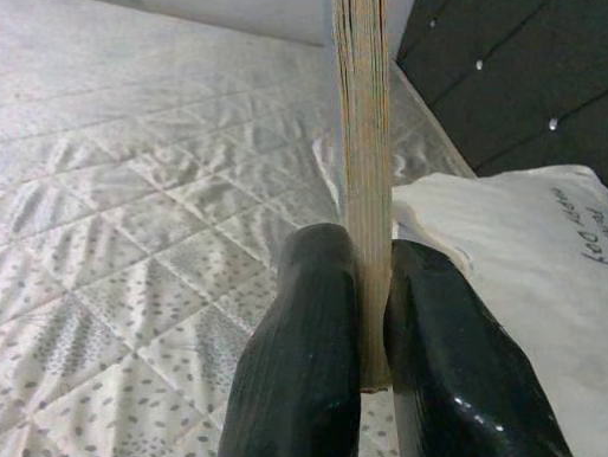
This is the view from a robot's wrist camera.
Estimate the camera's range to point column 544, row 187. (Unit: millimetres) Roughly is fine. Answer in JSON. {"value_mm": 581}
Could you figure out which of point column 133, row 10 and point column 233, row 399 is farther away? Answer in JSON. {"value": "point column 133, row 10"}
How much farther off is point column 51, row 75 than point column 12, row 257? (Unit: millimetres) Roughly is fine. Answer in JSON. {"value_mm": 306}
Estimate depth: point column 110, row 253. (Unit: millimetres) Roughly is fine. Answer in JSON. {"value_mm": 553}
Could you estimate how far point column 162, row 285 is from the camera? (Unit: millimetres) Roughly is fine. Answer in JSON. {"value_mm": 535}
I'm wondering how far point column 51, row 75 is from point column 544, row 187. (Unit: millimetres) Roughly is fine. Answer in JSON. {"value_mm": 789}
